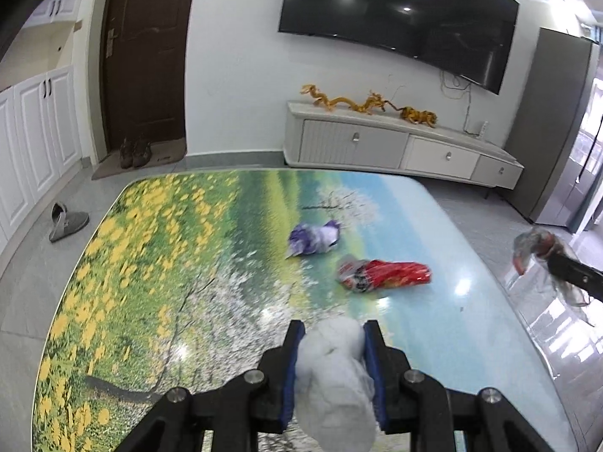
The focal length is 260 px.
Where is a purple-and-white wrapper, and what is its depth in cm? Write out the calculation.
Position in the image: (315, 238)
Endpoints: (288, 241), (339, 234)
Apparent size = √((339 - 288)² + (241 - 234)²) = 51 px
Physical size ≈ 6.1 cm
Depth = focal length · physical size / apparent size = 260 · 6.1 / 51 = 31.1 cm
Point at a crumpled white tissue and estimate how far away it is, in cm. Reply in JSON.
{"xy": [335, 389], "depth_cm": 8.9}
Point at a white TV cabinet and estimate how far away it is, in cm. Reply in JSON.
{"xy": [402, 142], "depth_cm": 131.3}
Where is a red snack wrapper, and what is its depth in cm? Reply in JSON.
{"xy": [384, 275], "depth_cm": 27.7}
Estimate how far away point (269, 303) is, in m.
0.247
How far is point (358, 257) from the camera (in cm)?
31.6
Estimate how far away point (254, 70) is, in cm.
107.5
